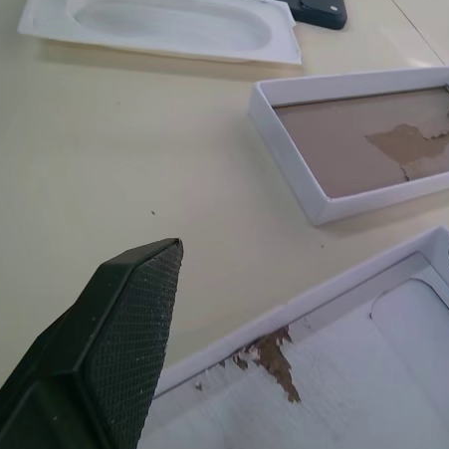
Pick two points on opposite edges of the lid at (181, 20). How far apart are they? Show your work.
Real span ≈ 17.9 cm
Edge pixels: (26, 1), (293, 34)
Span in the image = √((293 - 26)² + (34 - 1)²) = 269 px
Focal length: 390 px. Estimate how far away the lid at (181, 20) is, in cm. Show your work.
Distance = focal length · real span / span in the image = 390 · 17.9 / 269 = 26.0 cm
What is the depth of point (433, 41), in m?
0.374
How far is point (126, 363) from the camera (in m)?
0.068
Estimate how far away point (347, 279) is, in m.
0.186
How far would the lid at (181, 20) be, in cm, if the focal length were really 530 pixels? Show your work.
Distance = focal length · real span / span in the image = 530 · 17.9 / 269 = 35.3 cm
